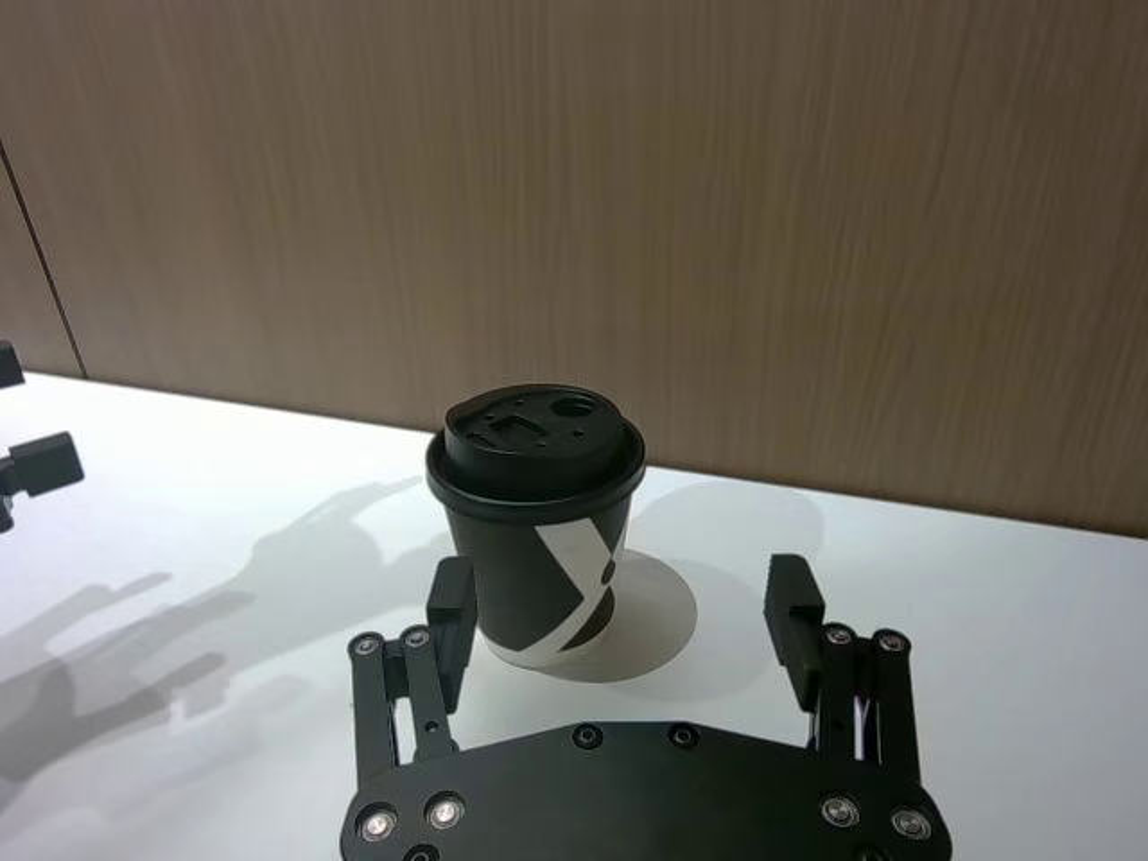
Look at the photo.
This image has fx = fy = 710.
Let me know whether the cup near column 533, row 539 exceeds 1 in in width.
yes
